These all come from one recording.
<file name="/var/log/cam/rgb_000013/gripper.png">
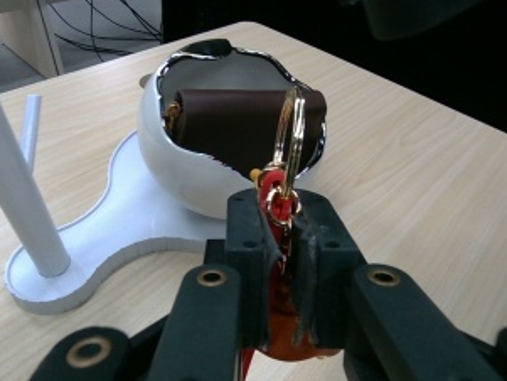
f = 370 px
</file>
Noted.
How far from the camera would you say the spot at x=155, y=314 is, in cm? ~23.4 cm
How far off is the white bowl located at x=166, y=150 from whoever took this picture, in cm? ~22.1 cm
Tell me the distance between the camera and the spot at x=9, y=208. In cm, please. ~18.6 cm
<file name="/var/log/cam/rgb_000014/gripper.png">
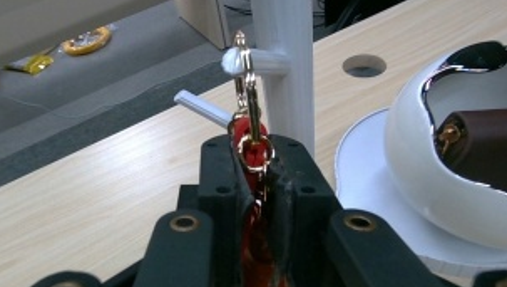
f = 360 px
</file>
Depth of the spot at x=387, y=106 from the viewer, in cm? ~39.0 cm
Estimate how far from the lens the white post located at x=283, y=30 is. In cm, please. ~12.5 cm
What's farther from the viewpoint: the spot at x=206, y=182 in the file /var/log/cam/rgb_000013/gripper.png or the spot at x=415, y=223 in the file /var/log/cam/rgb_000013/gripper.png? the spot at x=415, y=223 in the file /var/log/cam/rgb_000013/gripper.png
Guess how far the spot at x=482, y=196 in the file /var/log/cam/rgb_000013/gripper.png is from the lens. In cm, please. ~35.5 cm
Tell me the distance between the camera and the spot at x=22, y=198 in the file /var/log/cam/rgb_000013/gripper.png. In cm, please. ~18.5 cm
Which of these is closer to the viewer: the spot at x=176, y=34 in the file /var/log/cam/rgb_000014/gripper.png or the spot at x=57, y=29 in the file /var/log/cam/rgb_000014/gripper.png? the spot at x=57, y=29 in the file /var/log/cam/rgb_000014/gripper.png
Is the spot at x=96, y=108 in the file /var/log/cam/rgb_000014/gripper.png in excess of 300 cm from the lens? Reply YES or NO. NO
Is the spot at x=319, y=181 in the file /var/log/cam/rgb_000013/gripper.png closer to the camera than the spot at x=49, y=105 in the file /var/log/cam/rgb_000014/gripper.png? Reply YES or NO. YES
